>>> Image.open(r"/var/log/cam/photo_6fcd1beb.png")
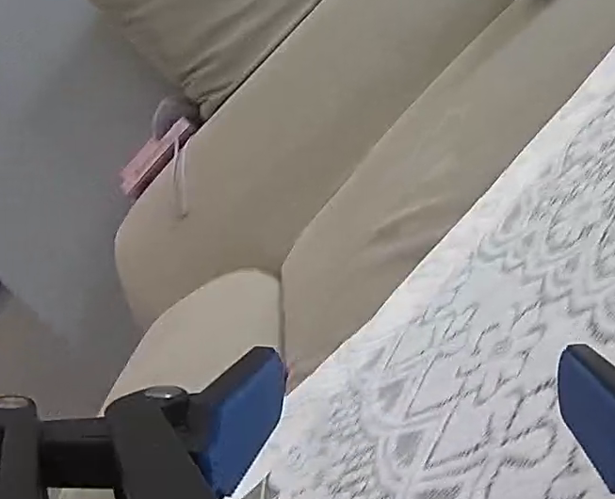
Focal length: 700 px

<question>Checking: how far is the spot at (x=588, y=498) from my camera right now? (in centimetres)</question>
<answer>22.1</answer>
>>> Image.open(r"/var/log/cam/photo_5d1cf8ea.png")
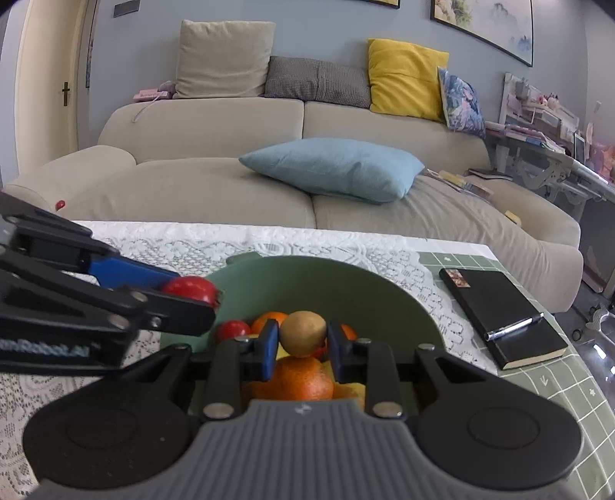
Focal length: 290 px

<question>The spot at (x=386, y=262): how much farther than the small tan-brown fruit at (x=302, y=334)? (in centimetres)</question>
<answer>31.4</answer>
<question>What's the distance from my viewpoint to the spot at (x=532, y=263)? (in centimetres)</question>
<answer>65.8</answer>
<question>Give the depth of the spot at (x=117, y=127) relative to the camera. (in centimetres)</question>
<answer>103.9</answer>
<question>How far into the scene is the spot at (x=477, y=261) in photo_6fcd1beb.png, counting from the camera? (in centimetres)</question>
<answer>47.1</answer>
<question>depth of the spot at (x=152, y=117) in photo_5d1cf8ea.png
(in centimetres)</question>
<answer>105.4</answer>
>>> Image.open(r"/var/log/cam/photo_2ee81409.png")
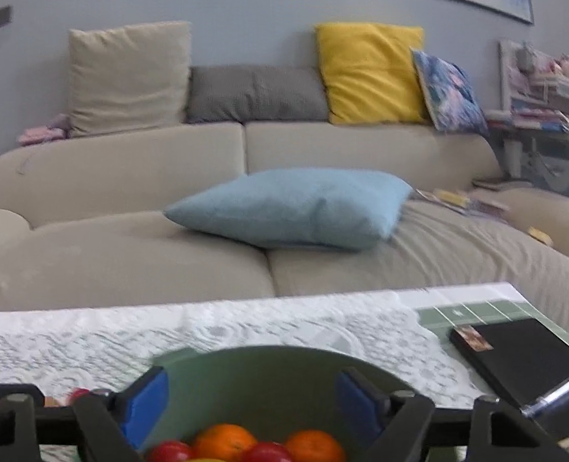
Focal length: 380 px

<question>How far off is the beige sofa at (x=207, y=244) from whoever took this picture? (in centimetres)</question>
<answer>74.3</answer>
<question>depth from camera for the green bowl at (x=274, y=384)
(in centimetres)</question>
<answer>25.1</answer>
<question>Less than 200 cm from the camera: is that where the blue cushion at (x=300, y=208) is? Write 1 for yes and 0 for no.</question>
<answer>1</answer>
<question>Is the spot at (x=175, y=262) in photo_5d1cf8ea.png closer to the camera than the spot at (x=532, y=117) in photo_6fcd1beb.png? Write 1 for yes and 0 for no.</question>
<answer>1</answer>
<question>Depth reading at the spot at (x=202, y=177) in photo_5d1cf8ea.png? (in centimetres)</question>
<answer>74.0</answer>
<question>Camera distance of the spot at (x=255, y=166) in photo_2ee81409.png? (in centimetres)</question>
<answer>124.2</answer>
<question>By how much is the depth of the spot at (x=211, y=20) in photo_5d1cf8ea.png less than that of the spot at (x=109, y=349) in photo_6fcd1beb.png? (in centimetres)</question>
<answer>57.4</answer>
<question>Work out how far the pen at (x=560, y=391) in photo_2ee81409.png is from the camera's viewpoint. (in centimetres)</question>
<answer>27.1</answer>
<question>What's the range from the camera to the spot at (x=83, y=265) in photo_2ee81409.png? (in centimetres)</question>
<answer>64.7</answer>
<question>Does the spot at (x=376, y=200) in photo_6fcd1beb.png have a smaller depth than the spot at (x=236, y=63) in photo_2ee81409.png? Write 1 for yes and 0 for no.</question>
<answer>1</answer>
